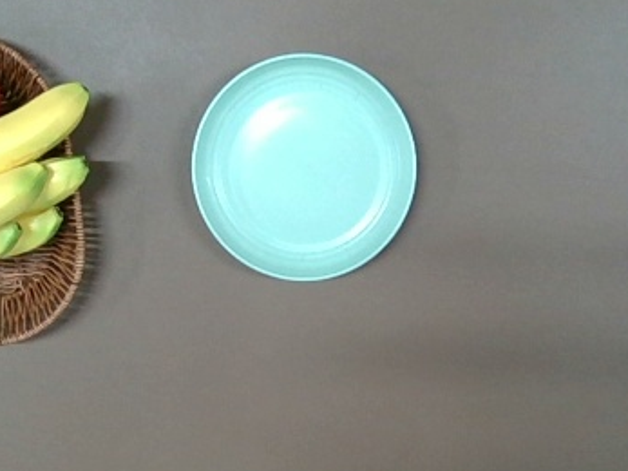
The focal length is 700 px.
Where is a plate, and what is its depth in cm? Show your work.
Position in the image: (304, 149)
Edges: (304, 53), (304, 279)
Span in pixels = 279 − 53 = 226 px
True span ≈ 19.8 cm
Depth = focal length × true span / span in pixels = 700 × 19.8 / 226 = 61.3 cm
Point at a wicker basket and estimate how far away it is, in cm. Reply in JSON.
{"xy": [0, 303], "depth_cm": 66.2}
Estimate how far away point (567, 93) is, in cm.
62.7
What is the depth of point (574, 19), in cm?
61.3
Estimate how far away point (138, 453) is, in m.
0.71
